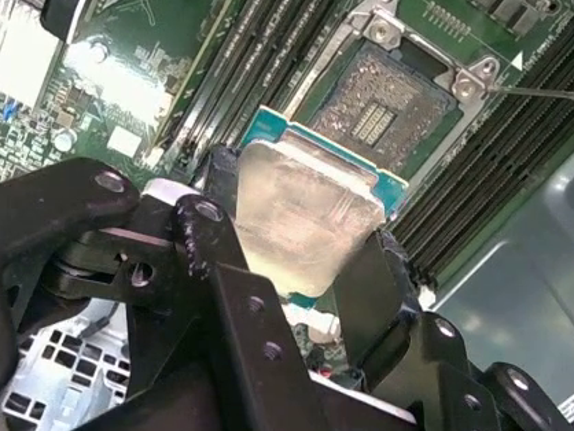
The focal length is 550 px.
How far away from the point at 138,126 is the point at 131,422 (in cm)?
20.9

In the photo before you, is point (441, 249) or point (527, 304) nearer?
point (527, 304)

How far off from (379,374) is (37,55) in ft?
0.640

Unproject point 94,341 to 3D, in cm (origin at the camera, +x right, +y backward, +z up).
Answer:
(-11.9, -32.8, -7.8)

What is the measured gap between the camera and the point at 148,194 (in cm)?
11.7

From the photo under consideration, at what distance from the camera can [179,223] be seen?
0.107 meters

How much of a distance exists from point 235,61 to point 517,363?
178 millimetres

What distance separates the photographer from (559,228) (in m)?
0.253

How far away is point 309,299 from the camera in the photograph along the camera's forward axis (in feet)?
0.545

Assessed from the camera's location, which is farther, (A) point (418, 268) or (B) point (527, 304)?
(A) point (418, 268)

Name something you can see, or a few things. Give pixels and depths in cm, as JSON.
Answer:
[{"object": "cpu", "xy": [305, 205], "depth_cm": 14.6}]

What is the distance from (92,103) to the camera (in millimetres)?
248

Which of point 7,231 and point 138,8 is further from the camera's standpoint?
point 138,8

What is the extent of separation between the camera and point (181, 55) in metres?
0.238

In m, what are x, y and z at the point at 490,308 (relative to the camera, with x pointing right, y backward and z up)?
(0.099, -0.268, -0.045)

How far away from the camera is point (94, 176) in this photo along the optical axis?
102 mm

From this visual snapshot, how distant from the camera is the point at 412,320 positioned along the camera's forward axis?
0.403 feet

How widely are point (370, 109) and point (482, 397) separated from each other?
174mm
